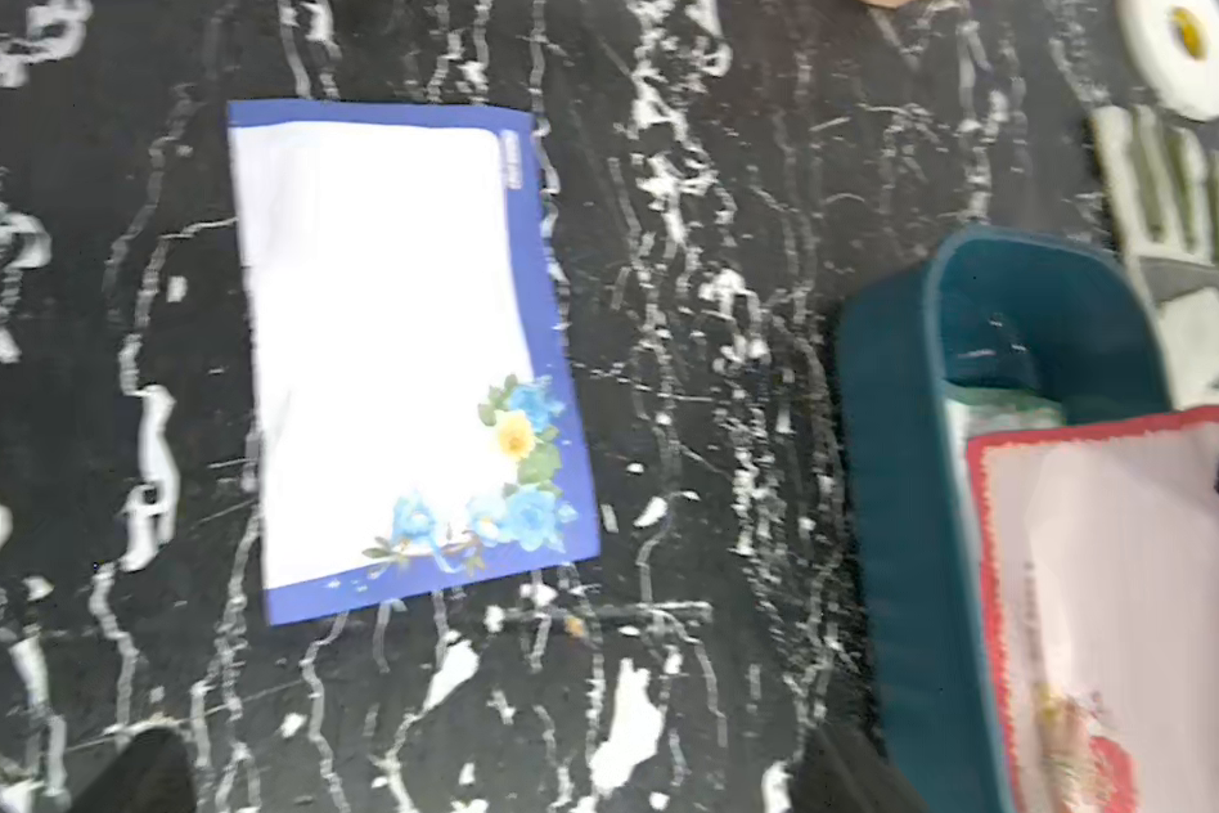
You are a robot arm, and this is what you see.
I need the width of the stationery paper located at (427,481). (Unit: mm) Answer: 116 mm.
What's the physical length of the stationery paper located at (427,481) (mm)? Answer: 164 mm.
